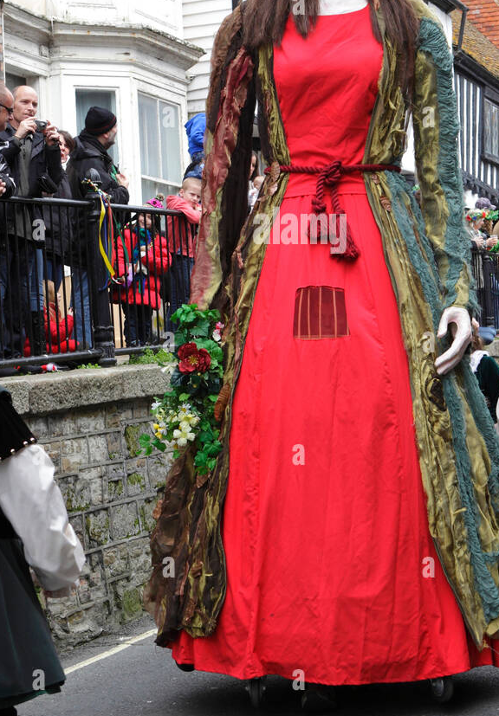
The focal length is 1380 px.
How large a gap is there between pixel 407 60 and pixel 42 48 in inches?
380

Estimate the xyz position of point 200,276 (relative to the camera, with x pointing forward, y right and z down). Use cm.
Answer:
(551, -19, -32)

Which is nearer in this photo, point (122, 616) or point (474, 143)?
point (122, 616)

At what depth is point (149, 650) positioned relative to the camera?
670 centimetres

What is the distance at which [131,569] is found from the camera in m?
7.59

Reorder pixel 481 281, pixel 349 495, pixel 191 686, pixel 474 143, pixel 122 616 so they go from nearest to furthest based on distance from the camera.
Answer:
1. pixel 349 495
2. pixel 191 686
3. pixel 122 616
4. pixel 481 281
5. pixel 474 143

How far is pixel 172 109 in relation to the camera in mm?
16095

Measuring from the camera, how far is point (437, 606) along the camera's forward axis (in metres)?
4.82

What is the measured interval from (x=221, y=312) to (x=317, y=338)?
22.1 inches

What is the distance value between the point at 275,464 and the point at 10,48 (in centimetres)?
967

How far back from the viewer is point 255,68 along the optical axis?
214 inches

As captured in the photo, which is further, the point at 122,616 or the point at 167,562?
the point at 122,616

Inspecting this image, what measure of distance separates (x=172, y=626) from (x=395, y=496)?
97 cm

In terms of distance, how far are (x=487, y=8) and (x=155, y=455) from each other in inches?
1300

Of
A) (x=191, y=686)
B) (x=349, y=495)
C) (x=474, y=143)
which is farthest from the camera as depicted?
(x=474, y=143)

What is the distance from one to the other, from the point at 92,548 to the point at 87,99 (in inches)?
339

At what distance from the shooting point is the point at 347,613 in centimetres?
476

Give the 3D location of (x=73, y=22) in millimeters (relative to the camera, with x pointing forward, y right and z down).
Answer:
(14321, -1840, -3501)

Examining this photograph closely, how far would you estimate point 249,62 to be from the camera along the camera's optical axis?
215 inches

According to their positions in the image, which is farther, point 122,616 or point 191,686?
point 122,616

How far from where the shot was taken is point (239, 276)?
5.37m

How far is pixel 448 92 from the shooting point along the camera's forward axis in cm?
535

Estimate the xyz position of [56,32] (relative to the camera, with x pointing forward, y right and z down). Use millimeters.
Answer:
(14264, -2002, -3377)
